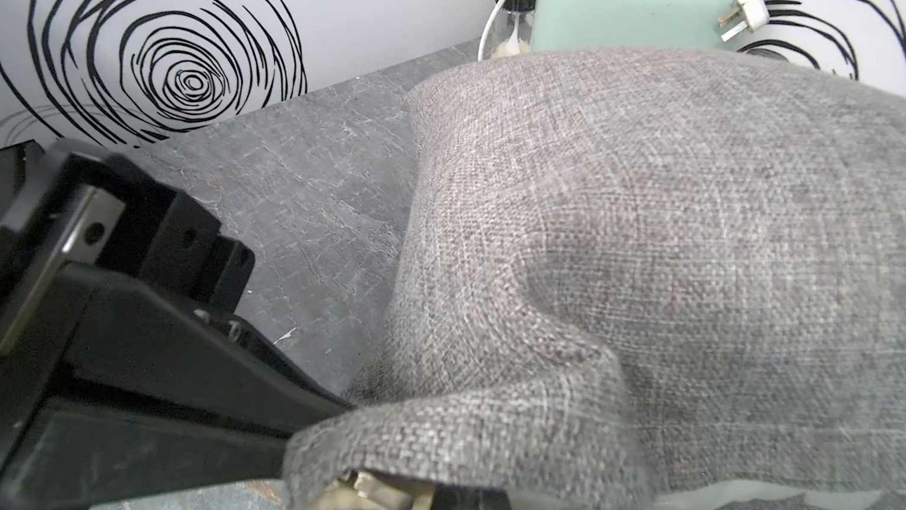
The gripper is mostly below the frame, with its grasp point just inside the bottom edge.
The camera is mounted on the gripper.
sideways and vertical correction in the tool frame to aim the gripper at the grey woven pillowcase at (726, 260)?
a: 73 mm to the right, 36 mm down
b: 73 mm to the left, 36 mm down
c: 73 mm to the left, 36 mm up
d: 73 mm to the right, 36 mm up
d
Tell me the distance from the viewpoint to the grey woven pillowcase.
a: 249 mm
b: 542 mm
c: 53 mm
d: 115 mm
d
